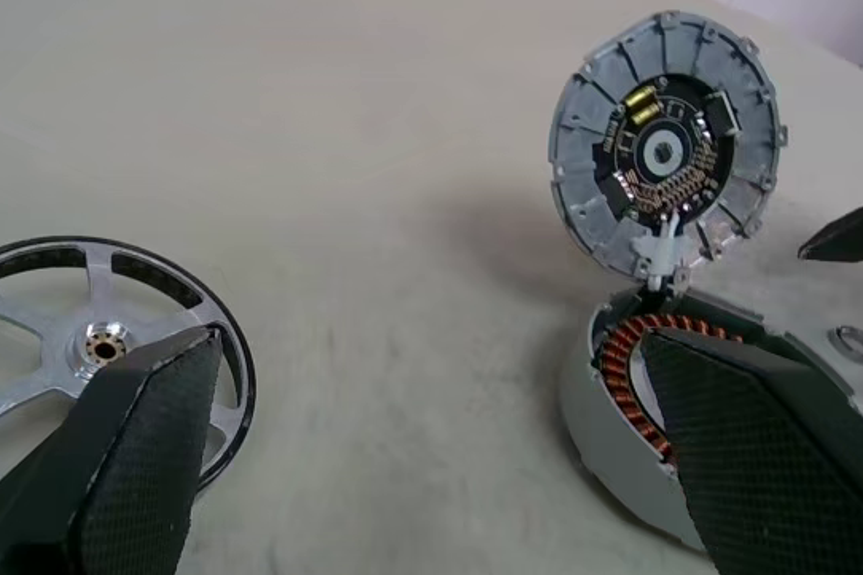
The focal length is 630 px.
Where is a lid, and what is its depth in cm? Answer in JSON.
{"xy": [667, 137], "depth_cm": 20.0}
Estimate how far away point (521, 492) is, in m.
0.177
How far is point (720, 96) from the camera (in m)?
0.198
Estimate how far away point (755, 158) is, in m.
0.203
